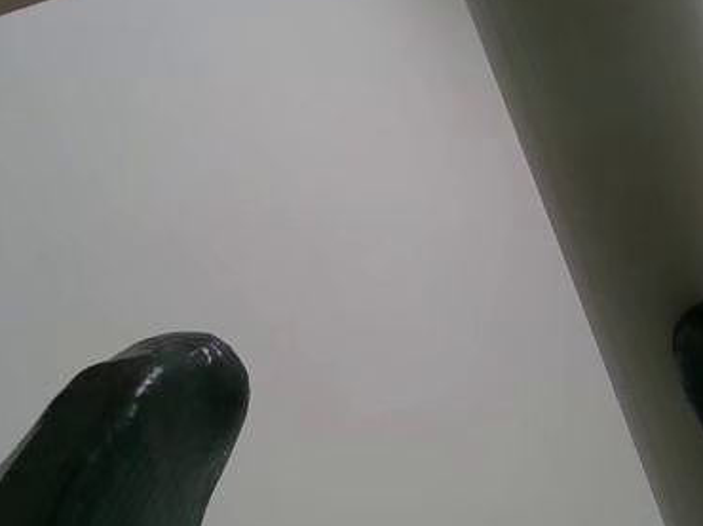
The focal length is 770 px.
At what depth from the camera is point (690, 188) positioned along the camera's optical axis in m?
0.094

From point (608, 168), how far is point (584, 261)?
1.4 cm

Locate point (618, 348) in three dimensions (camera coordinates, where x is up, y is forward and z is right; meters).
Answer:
(-0.012, 0.105, 0.037)

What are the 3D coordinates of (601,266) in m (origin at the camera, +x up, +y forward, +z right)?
(0.000, 0.101, 0.033)

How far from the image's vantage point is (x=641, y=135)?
0.301ft

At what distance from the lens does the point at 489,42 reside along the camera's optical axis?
9.7cm

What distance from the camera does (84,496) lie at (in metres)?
0.064

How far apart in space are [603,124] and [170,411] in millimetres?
60

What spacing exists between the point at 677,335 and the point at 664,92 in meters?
0.030

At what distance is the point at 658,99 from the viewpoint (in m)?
0.091

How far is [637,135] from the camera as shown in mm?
92

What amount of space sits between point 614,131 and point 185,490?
65mm

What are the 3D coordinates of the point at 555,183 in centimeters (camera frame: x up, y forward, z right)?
(1.1, 9.9, 2.7)

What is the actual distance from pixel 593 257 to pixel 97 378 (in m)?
0.063

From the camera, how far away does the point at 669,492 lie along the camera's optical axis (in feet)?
0.359

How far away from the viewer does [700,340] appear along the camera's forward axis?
0.088 m

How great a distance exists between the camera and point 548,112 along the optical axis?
0.094 m

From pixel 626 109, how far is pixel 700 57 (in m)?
0.012
